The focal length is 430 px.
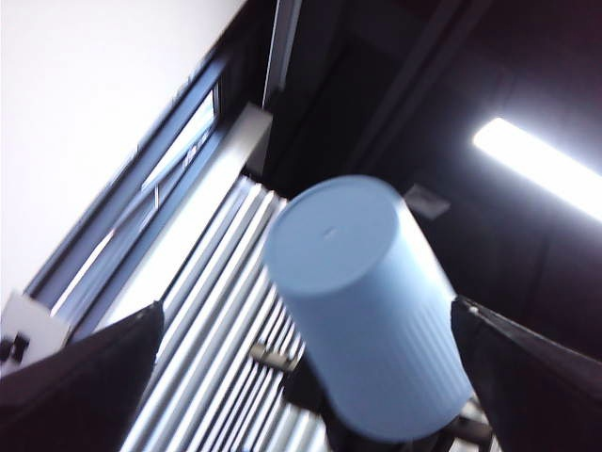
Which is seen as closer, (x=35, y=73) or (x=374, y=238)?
(x=374, y=238)

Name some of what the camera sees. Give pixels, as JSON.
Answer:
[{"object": "ceiling light", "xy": [541, 165]}]

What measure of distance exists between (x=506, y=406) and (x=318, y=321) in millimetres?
77

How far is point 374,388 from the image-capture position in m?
0.17

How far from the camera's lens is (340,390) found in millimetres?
183

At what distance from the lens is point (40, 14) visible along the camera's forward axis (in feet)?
3.23

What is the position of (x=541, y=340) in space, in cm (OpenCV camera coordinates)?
(5.5, 2.7, 10.1)

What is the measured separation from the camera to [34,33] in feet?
3.22

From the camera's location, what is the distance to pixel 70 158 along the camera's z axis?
1203 mm

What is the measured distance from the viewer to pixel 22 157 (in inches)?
41.15

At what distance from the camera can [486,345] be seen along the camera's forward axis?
4.37 inches

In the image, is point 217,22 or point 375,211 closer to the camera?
point 375,211

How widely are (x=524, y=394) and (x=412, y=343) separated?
7.0cm

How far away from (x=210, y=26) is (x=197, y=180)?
1297 millimetres

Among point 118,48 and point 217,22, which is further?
point 217,22

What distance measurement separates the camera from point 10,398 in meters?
0.08

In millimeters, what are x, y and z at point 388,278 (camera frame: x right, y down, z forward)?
(29, 19, 157)

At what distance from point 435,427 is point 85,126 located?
1.29m
